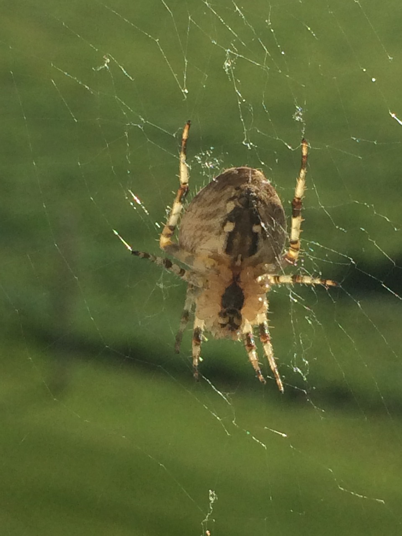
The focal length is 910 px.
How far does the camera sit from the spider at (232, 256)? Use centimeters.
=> 8.0 centimeters
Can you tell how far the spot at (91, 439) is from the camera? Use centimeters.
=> 8.6 centimeters
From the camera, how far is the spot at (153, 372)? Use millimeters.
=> 87 millimeters
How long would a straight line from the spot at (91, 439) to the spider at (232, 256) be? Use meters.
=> 0.022 meters
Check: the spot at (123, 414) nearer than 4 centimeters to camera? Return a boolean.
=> False
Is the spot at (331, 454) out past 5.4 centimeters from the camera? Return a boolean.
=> True
